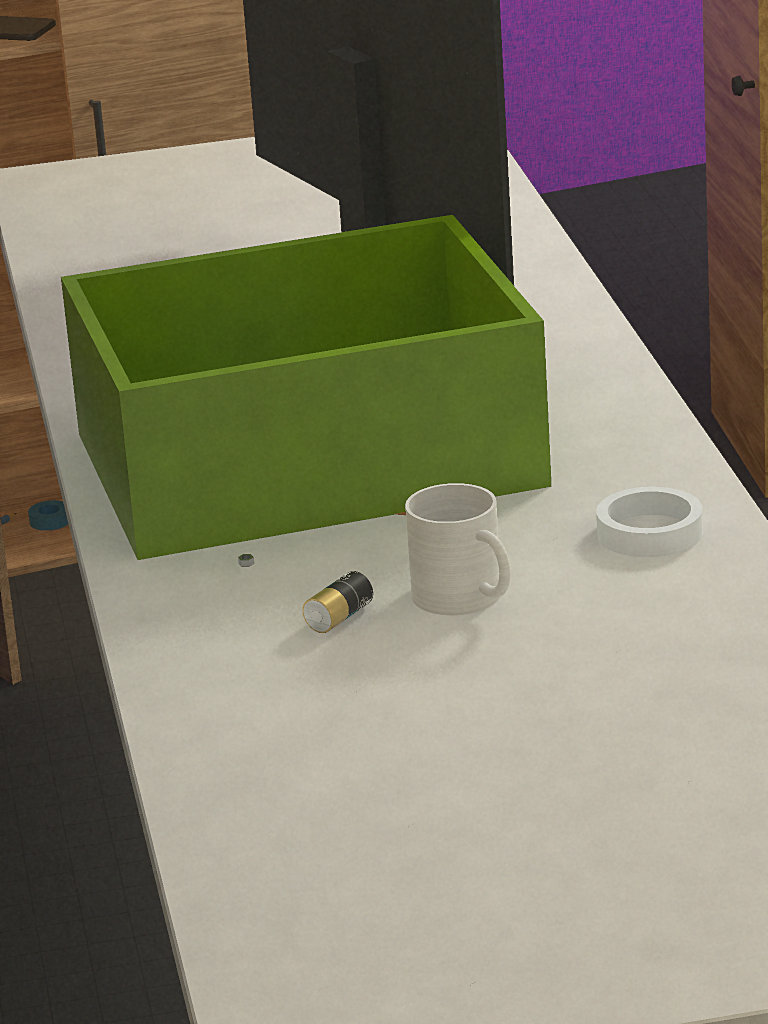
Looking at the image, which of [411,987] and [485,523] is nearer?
[411,987]

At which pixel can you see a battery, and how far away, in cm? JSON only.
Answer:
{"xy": [337, 602], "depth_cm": 281.6}

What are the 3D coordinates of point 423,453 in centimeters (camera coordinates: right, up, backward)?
(3.7, 5.4, -301.0)

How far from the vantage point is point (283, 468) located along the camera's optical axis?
2.98 m

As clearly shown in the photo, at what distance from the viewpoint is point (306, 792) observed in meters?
2.58

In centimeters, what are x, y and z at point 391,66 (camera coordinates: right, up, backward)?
(0.8, 46.0, -334.0)

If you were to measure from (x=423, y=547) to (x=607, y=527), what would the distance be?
0.20 meters

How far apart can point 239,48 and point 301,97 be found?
2.621 ft

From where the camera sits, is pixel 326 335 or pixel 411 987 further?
pixel 326 335

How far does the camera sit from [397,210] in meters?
3.42

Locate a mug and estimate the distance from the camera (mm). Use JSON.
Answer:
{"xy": [455, 549], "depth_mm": 2810}

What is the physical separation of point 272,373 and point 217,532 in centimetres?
16.2

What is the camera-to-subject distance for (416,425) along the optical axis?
2996 mm

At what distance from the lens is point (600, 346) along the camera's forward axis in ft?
11.01

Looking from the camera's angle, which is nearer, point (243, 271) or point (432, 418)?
point (432, 418)

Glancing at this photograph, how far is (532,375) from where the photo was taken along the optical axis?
3006mm

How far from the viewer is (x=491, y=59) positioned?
3158mm

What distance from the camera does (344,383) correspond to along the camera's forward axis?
2.96 meters

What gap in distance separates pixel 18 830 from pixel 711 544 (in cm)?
127.8
